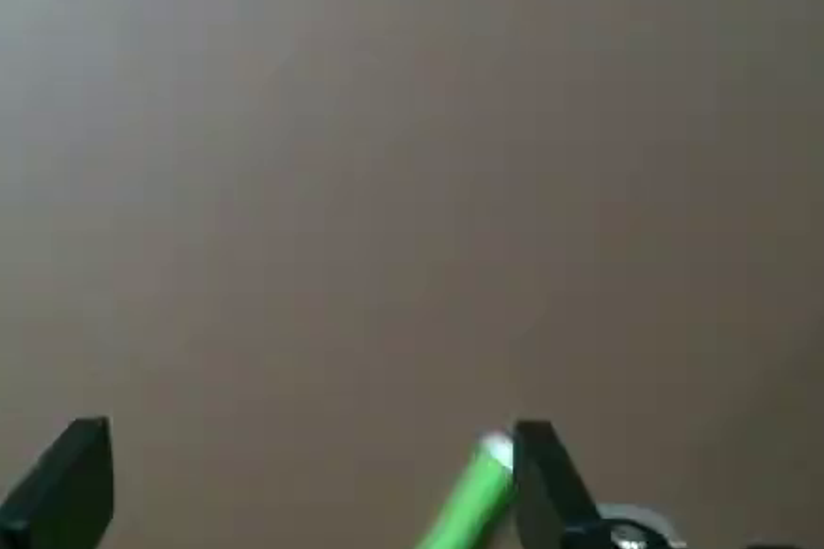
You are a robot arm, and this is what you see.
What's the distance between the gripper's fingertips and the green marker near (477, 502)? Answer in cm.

19.0 centimetres

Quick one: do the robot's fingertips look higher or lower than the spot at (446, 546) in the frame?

higher

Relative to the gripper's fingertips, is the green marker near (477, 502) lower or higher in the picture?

lower

